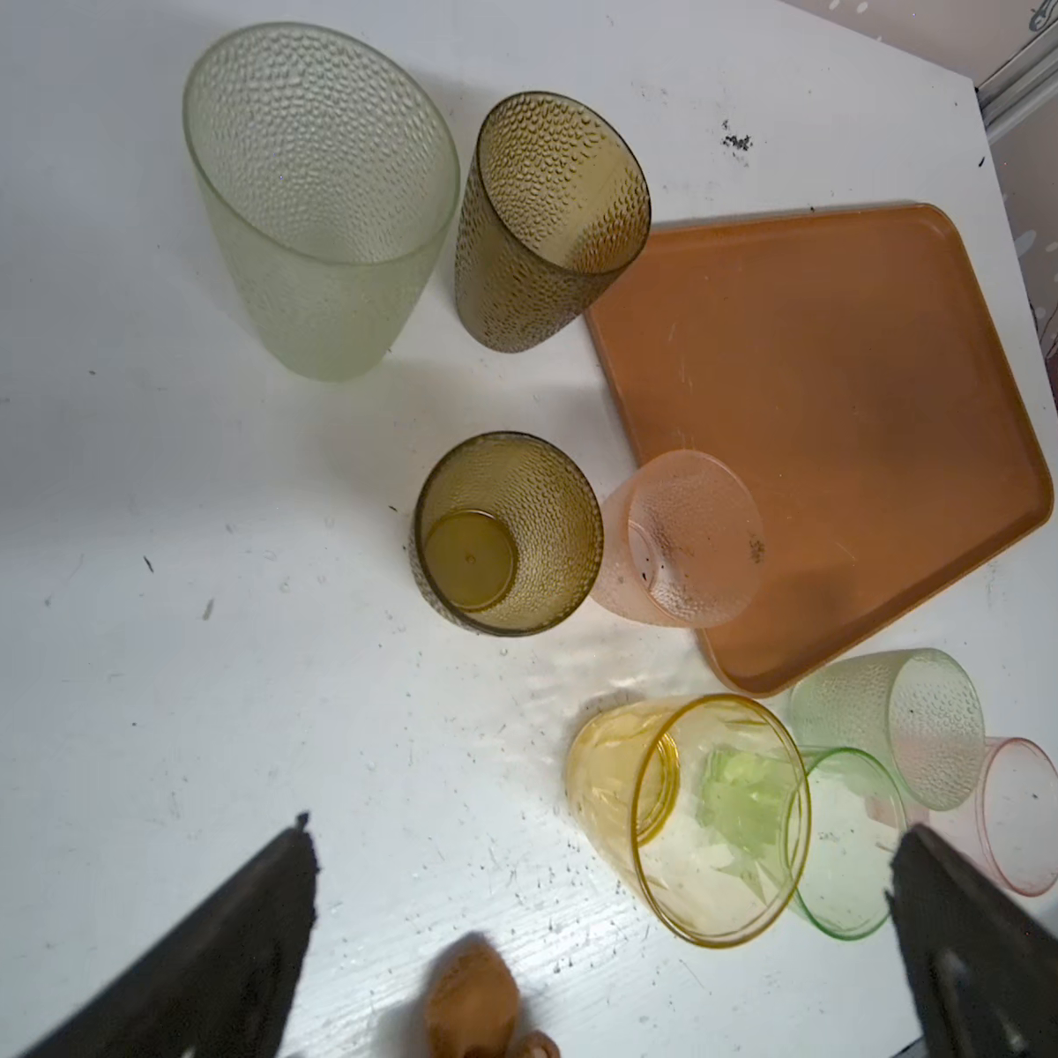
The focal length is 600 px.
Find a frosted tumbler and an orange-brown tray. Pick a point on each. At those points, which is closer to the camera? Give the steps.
Frosted tumbler: at (319, 141), depth ~ 22.5 cm
Orange-brown tray: at (795, 343), depth ~ 41.5 cm
Depths: 22.5 < 41.5
Answer: frosted tumbler
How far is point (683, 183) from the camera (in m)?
0.404
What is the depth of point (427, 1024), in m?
0.248
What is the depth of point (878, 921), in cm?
26.2
